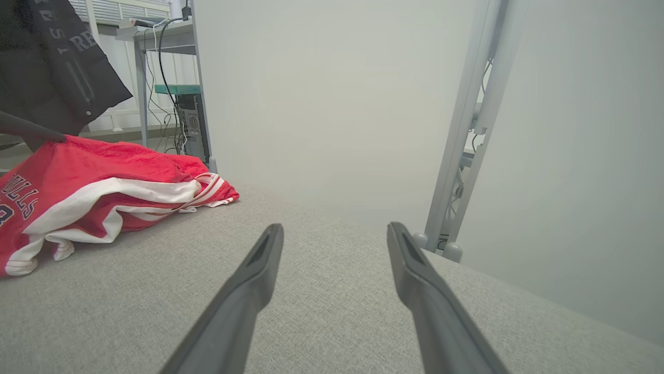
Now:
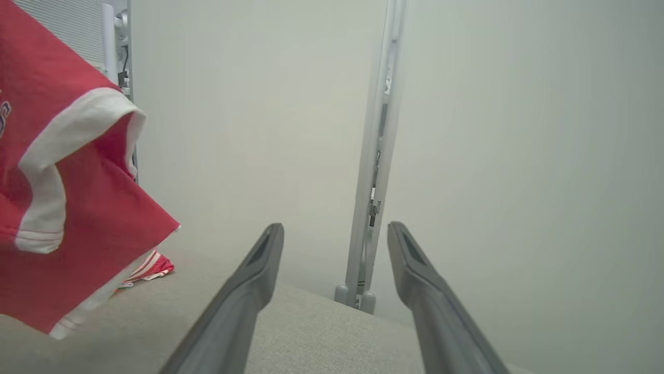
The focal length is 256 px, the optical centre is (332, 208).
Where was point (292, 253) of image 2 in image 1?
[363, 195]
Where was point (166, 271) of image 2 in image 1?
[230, 199]
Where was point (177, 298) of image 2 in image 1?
[241, 228]
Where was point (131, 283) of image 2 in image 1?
[194, 209]
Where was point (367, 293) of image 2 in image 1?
[451, 245]
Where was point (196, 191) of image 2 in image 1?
[262, 126]
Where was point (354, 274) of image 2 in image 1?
[435, 226]
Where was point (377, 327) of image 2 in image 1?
[493, 287]
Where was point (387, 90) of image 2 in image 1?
out of view
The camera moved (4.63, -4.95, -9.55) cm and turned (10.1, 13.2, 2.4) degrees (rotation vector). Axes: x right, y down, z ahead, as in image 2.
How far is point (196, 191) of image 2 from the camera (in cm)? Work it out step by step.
In image 1: (262, 126)
Lens distortion: small
Without the rotation = (262, 126) rotated by (-10.1, -13.2, -2.4) degrees = (195, 173)
Disparity in y = 173 − 191 = -18 px
Pixels from centre = 173 − 208 = -35 px
Depth = (focal length × move down − pixels from centre × move ahead) / disparity = (256 × (-4.95) − (-35) × (-9.55)) / (-18) = (-1267.2 − 334.25) / (-18) = -1601.45 / (-18) = 89.0 cm
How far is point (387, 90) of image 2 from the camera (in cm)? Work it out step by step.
In image 1: out of view, so can't triangulate
Depth ≈ 58.2 cm
